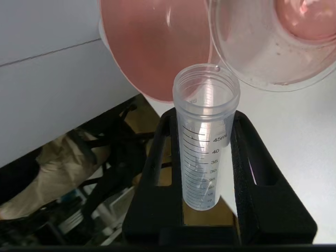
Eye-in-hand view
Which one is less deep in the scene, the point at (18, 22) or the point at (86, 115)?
The point at (18, 22) is closest.

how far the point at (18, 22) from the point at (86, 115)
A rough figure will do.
They're about 45 centimeters apart.

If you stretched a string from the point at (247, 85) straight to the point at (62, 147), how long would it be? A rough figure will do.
Approximately 101 centimeters.

